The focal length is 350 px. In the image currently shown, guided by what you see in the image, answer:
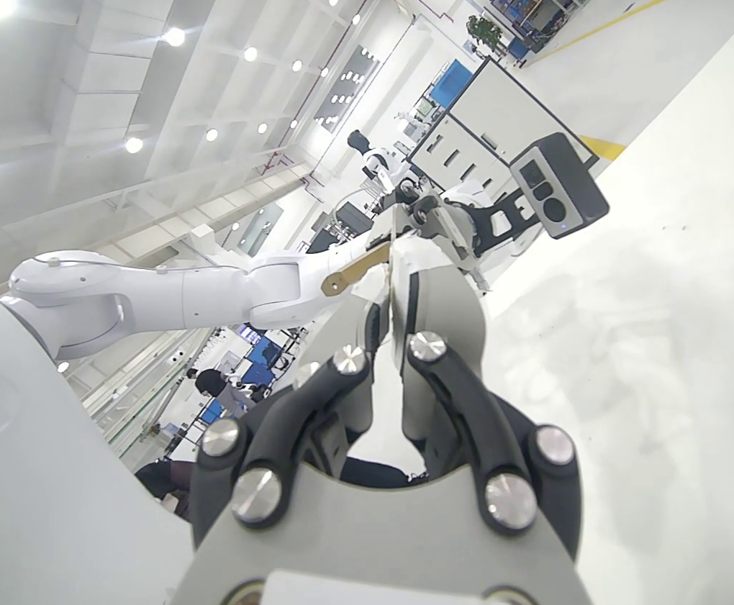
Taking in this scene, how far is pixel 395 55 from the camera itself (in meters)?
5.03

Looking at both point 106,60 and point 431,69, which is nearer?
point 106,60

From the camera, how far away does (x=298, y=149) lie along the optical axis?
5582mm

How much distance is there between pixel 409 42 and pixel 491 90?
443.3 centimetres

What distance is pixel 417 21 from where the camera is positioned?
16.015 feet

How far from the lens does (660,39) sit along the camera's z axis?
1892mm

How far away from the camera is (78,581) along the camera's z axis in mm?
282

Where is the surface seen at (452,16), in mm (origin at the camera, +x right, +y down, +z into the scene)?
(1316, -4329, 4643)

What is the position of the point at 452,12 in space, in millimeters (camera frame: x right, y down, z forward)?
(1308, -4371, 4606)

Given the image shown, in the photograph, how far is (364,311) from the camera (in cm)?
10.5

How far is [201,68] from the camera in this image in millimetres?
3619

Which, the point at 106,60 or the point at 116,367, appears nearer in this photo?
the point at 106,60

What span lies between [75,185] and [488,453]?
4659mm

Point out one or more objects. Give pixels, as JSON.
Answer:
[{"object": "brass padlock", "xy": [352, 273]}]

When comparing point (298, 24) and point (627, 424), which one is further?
point (298, 24)

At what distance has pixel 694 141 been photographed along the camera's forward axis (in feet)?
1.13

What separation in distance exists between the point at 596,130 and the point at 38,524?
109.47 inches

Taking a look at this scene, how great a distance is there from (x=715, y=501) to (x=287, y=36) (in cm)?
579.6
